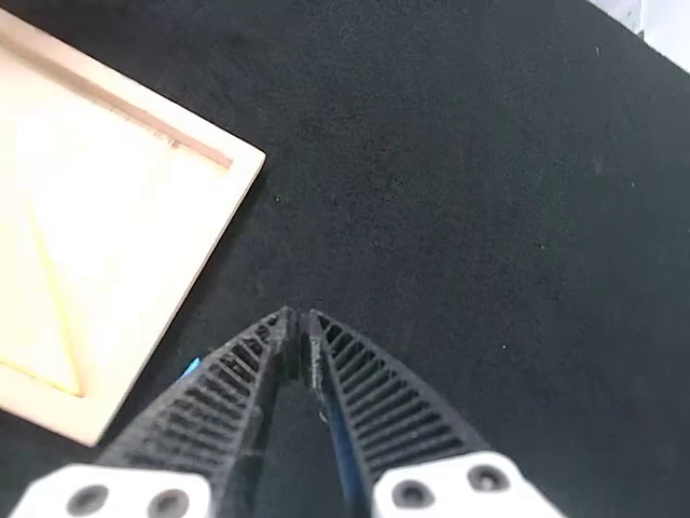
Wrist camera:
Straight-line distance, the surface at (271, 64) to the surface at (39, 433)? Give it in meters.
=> About 0.173 meters
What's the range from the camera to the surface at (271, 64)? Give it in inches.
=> About 9.0 inches
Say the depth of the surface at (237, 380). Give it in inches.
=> About 4.0 inches
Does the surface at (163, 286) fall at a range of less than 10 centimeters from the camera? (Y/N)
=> N
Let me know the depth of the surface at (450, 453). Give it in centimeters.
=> About 8.5 centimeters
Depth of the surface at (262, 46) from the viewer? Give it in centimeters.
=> About 23.0 centimeters
